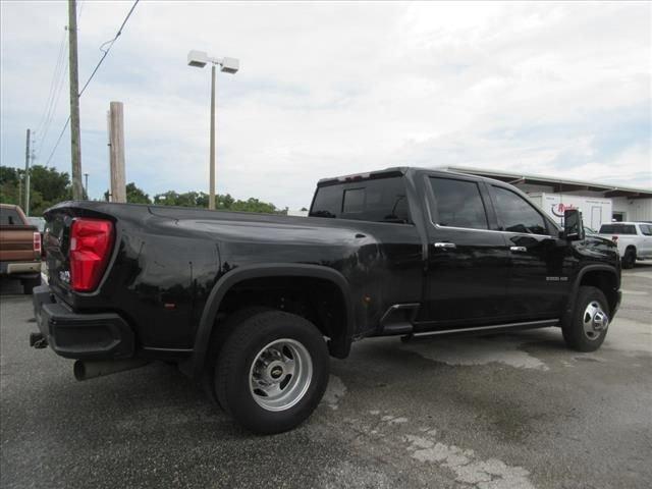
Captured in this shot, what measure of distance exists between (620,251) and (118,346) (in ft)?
61.9

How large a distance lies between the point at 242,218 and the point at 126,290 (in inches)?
32.9

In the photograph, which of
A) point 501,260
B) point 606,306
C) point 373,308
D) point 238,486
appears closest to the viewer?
point 238,486

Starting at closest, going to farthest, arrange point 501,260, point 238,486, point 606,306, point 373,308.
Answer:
point 238,486 < point 373,308 < point 501,260 < point 606,306

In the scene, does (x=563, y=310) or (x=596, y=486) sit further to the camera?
(x=563, y=310)

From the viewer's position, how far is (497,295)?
452 centimetres

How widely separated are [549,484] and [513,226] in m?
2.67

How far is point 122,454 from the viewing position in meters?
2.96

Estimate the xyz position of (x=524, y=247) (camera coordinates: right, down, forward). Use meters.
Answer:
(1.93, 0.02, 4.72)

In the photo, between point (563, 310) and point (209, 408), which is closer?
point (209, 408)

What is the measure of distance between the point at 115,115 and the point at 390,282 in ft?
31.6

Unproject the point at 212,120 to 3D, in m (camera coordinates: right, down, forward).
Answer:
(-3.38, -3.69, 14.45)

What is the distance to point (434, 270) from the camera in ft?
13.3

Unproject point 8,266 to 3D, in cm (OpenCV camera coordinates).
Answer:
(-568, 39, 868)

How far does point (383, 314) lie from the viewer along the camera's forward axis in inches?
150

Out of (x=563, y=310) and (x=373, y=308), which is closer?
(x=373, y=308)

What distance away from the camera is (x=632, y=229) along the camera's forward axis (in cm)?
1809

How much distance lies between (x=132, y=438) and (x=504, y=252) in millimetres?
3455

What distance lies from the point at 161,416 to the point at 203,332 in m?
1.11

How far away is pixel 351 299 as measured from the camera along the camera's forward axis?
11.4ft

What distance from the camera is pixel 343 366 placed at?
482 centimetres

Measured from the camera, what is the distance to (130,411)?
12.0ft

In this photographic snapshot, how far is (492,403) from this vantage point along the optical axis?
3805 millimetres
